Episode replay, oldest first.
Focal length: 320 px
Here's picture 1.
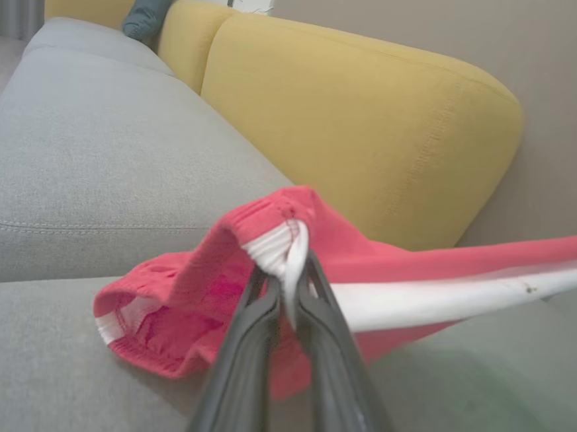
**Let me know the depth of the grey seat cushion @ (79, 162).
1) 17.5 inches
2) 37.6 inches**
1

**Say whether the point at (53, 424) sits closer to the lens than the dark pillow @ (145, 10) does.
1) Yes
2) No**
1

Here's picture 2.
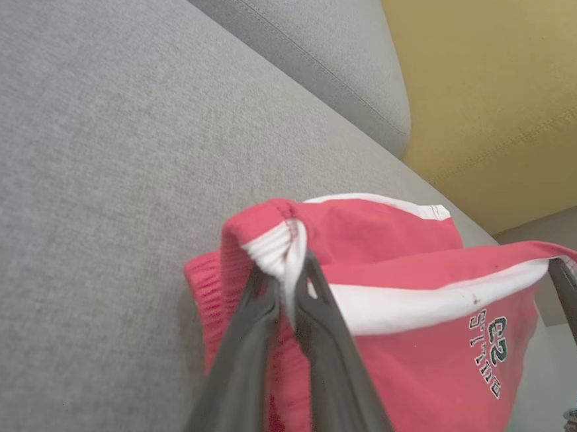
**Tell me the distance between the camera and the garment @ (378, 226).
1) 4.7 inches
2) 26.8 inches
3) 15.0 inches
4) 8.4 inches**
4

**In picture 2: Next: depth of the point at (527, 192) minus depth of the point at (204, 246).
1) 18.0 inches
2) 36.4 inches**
1

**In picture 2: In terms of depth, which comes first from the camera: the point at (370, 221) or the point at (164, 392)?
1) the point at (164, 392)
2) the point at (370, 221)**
1

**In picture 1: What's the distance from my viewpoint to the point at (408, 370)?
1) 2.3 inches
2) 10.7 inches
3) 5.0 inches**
2

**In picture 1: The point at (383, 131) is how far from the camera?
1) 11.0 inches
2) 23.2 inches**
2

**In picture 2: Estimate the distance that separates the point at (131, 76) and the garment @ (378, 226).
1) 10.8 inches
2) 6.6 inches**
2

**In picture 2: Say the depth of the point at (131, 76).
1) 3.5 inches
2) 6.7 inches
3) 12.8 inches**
2

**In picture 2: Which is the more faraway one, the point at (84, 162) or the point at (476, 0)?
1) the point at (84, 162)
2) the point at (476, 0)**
2

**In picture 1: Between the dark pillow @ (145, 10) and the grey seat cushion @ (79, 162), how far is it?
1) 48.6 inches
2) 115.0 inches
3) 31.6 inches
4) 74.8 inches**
4

